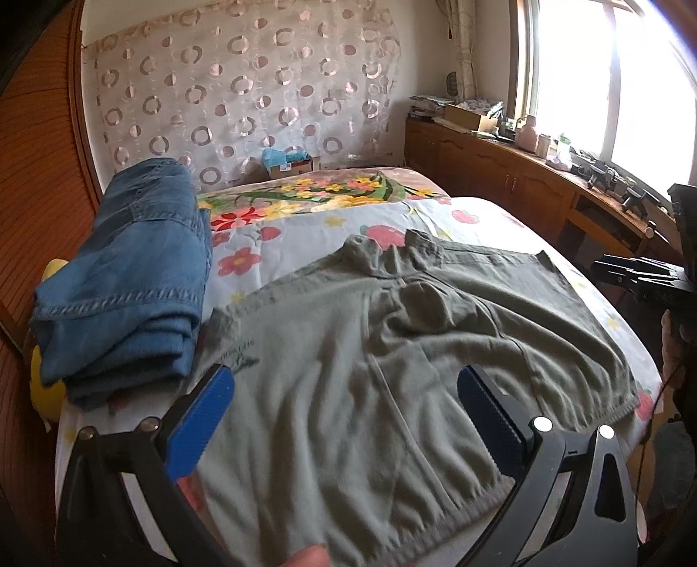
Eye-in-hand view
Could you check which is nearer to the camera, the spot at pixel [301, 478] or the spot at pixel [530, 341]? the spot at pixel [301, 478]
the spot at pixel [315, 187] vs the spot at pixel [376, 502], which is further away the spot at pixel [315, 187]
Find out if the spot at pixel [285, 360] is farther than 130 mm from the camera yes
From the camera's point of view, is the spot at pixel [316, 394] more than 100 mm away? yes
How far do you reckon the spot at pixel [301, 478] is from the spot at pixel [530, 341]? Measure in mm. roughly 218 mm
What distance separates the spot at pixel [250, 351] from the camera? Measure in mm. roughly 205 mm
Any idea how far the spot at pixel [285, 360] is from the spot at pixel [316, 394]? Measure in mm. roughly 39 mm
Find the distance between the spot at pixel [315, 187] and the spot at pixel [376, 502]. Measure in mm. roughly 1225 mm
